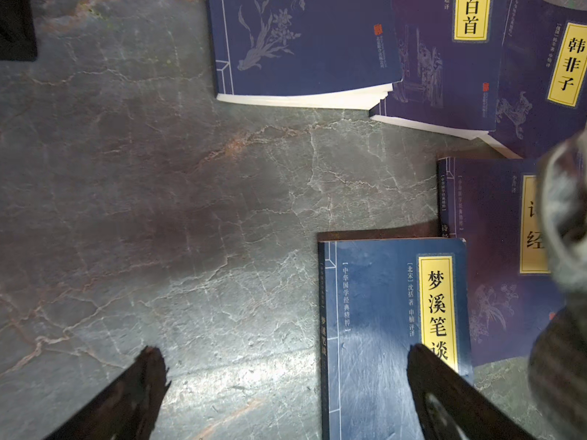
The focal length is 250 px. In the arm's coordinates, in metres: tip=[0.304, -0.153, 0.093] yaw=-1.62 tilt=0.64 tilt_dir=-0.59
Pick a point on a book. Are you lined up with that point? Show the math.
Book: at (298, 52)
Where the gripper would land if lowered straight down: (245, 304)
Gap right in the picture ~ 0.033 m
Gap up in the picture ~ 0.165 m
Picture right, in the arm's axes = (cos(yaw), sin(yaw)) = (cos(-1.62), sin(-1.62)) = (-0.049, -0.999)
Picture up, in the arm's axes = (-sin(yaw), cos(yaw)) = (0.999, -0.049)
Move = gap right * picture right + gap up * picture up = 0.033 * (-0.049, -0.999) + 0.165 * (0.999, -0.049) = (0.163, -0.041) m
New position = tip + move = (0.304, -0.153) + (0.163, -0.041) = (0.467, -0.194) m
Length of the move = sqrt(0.163**2 + (-0.041)**2) = 0.168 m
Lined up (within 0.02 m)? 0.168 >= 0.02, so no
